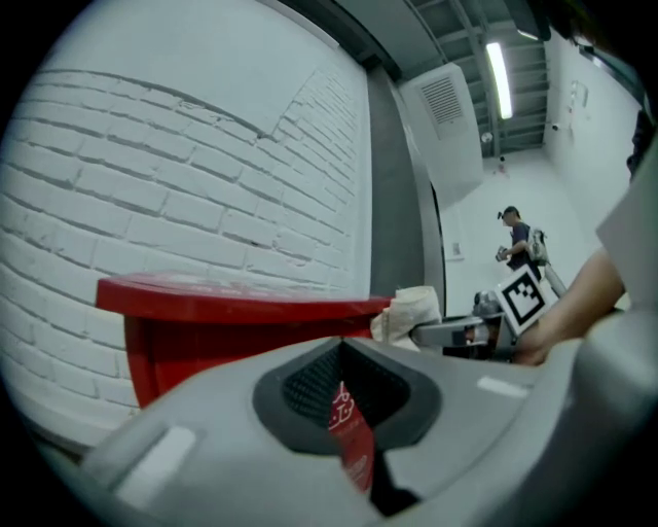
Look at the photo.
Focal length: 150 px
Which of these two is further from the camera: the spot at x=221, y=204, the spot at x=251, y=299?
The spot at x=221, y=204.
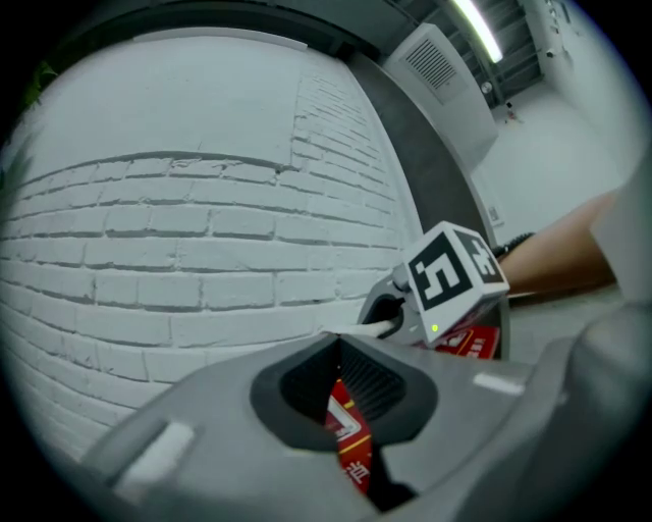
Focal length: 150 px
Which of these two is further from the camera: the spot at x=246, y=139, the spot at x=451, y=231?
The spot at x=246, y=139.
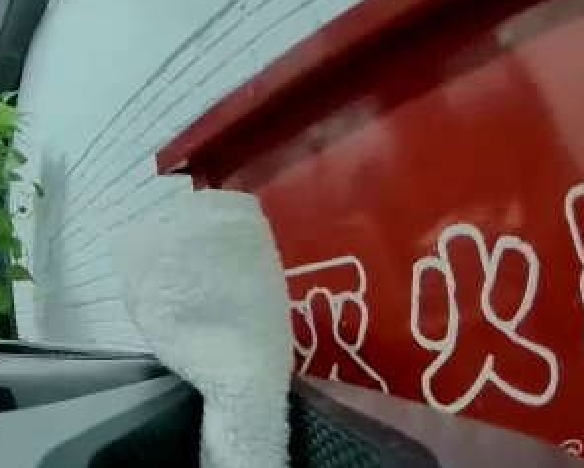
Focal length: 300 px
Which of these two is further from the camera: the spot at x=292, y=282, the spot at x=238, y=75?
The spot at x=238, y=75.
